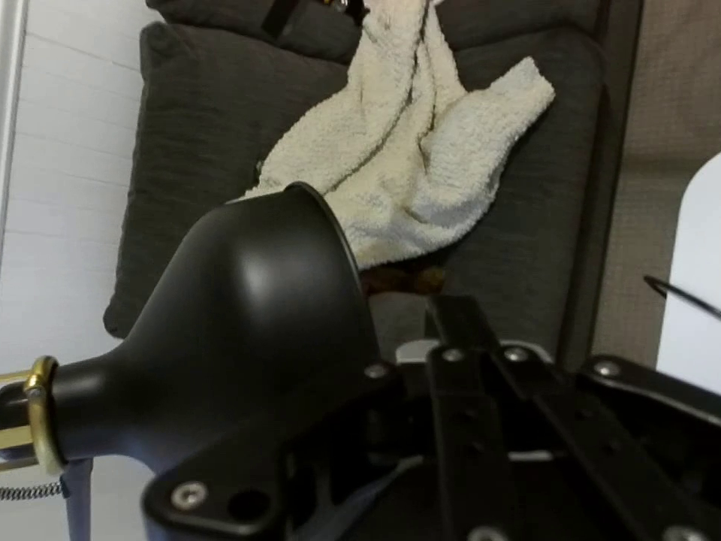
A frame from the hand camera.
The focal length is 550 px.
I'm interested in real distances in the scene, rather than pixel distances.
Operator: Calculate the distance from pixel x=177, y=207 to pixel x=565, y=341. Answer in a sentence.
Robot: Measured point to point, pixel x=177, y=207 and pixel x=565, y=341 are 1.01 metres apart.
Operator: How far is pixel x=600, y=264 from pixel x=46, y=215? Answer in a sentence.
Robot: As the crow flies, pixel x=600, y=264 to pixel x=46, y=215 is 1.48 metres.
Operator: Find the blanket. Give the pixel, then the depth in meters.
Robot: x=414, y=165, 1.29 metres
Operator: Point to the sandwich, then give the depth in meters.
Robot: I'd need a view that shows the sandwich, and this one doesn't.
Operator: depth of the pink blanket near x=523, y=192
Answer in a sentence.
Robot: I can't find the pink blanket in this picture.
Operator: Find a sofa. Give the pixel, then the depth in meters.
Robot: x=218, y=113, 1.39 metres
